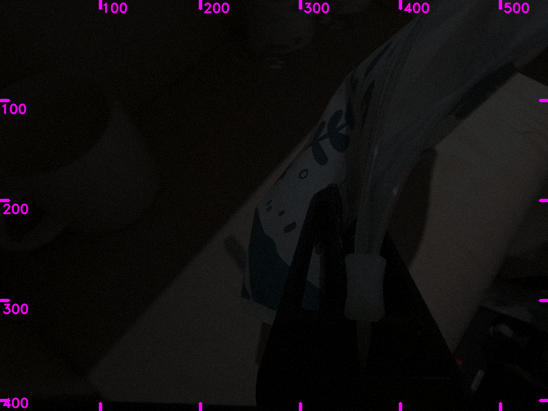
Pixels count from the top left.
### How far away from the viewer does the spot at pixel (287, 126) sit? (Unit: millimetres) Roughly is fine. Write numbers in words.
Three hundred fifty-six millimetres

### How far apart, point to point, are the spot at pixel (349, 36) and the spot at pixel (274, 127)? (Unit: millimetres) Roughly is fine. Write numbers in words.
One hundred forty-seven millimetres

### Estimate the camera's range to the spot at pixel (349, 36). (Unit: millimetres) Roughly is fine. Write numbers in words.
Four hundred four millimetres

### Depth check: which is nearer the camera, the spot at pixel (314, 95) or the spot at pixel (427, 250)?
The spot at pixel (427, 250)

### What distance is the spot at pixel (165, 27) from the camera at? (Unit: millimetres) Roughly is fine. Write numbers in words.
Three hundred thirty-eight millimetres

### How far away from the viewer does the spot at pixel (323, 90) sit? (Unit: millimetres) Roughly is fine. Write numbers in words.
Three hundred seventy-four millimetres

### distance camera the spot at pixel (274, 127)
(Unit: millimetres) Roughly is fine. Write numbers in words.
Three hundred fifty-seven millimetres

